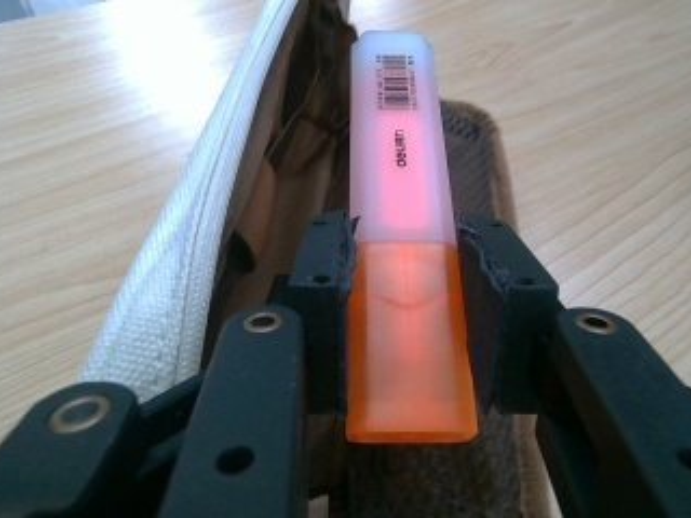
### If I drew a straight line from the point at (16,33) to the orange cap at pixel (402,203), how long would it be? Give it in mm. Reply in plain English.
Roughly 388 mm in a straight line.

### The point at (573,214): less than 520 mm from camera? Write 1 for yes and 0 for no.
1

### How far off is the orange cap at pixel (402,203) from whoever took this picture? Give it in mm. Reply in plain English.
The camera is 97 mm from the orange cap at pixel (402,203).

### Of the point at (16,33) and the point at (577,348), which one is farther from the camera? Reply in plain English.
The point at (16,33) is deeper.

### closer to camera: the point at (7,378) or the point at (584,102)? Reply in plain English.
The point at (7,378) is closer.

### distance from camera to the point at (549,39)? Give it in mm. Reply in plain English.
Looks like 359 mm.

